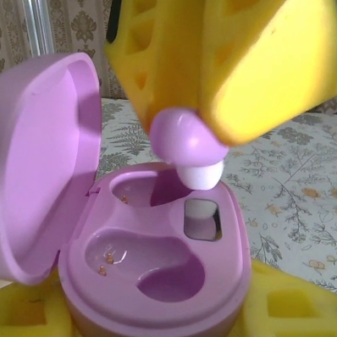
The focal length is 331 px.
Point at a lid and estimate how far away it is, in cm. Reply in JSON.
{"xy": [23, 187], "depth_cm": 6.8}
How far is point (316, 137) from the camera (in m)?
0.567
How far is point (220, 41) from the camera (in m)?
0.072
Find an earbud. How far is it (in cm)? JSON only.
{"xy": [185, 141], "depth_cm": 7.1}
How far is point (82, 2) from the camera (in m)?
0.766
